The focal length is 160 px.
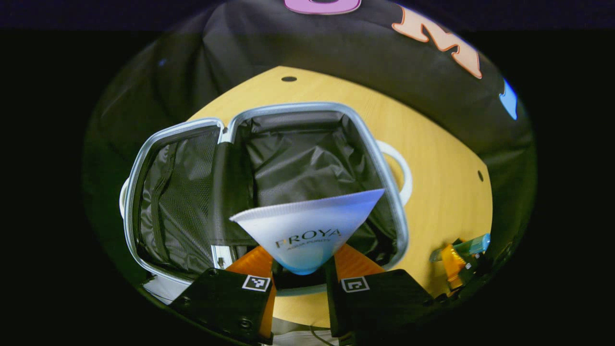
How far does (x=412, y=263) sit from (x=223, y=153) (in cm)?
38.8

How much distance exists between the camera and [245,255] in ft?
0.316

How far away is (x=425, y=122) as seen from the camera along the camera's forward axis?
397mm

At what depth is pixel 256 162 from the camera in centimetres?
25.8

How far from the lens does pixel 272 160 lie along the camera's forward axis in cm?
26.3

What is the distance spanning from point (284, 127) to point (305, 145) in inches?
2.29

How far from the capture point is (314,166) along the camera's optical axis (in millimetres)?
264

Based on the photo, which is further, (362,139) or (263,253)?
(362,139)

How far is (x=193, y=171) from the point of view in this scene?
0.670 feet

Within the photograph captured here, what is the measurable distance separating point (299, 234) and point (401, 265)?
26.7cm

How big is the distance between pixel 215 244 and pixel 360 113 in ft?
1.464

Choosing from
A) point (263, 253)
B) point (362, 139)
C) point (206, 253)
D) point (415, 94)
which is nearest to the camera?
point (263, 253)

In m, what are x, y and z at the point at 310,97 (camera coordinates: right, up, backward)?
(0.007, 0.254, -0.393)

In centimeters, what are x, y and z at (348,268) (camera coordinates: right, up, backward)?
(2.7, -7.0, -8.2)

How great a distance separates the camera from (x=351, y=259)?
94mm

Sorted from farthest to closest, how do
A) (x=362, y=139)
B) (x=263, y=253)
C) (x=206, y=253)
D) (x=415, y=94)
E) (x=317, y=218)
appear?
(x=415, y=94) > (x=362, y=139) > (x=206, y=253) > (x=263, y=253) > (x=317, y=218)

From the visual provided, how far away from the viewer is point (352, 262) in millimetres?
89

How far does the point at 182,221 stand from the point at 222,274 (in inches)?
6.87

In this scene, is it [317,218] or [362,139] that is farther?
[362,139]

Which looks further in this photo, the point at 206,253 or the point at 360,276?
the point at 206,253

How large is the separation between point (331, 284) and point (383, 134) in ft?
1.239

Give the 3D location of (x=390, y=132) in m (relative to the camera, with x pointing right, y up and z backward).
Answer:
(0.218, 0.127, -0.350)

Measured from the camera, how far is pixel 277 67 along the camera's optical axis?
507 millimetres
